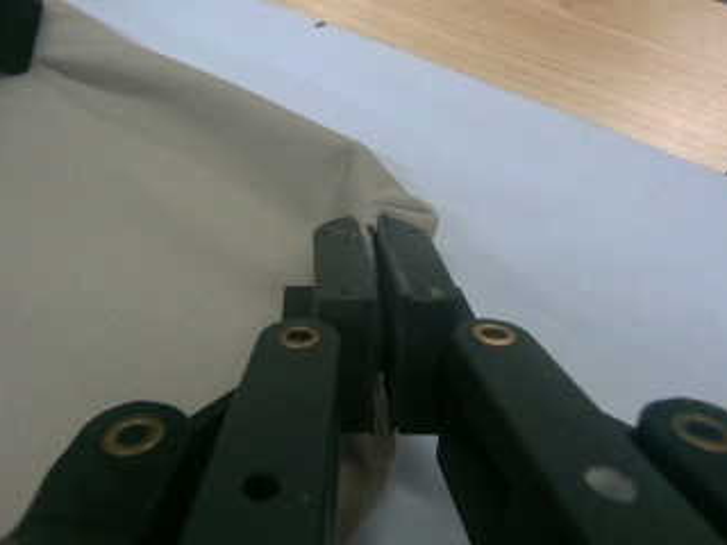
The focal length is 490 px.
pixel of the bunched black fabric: Not in the image.
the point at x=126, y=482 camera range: 5.2 cm.
